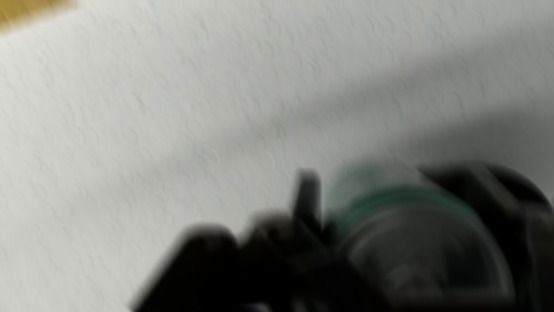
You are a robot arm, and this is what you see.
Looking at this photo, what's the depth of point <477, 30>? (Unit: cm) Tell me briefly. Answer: By my estimate, point <477, 30> is 31.6 cm from the camera.
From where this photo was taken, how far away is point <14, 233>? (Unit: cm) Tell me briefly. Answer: The distance between the lens and point <14, 233> is 35.6 cm.
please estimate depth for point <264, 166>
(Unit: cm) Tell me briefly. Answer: Point <264, 166> is at a depth of 34.2 cm.
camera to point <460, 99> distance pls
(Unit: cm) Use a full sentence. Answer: Relative to the camera, point <460, 99> sits at a depth of 33.0 cm.
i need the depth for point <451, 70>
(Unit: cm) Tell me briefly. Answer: The distance between the lens and point <451, 70> is 32.4 cm.
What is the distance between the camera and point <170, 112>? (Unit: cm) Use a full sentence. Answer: From where the picture was taken, point <170, 112> is about 33.1 cm away.
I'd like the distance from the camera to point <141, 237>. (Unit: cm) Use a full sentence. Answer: From where the picture was taken, point <141, 237> is about 35.5 cm away.
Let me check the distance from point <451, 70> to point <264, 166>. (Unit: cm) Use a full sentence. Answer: Measured point to point, point <451, 70> and point <264, 166> are 15.7 cm apart.
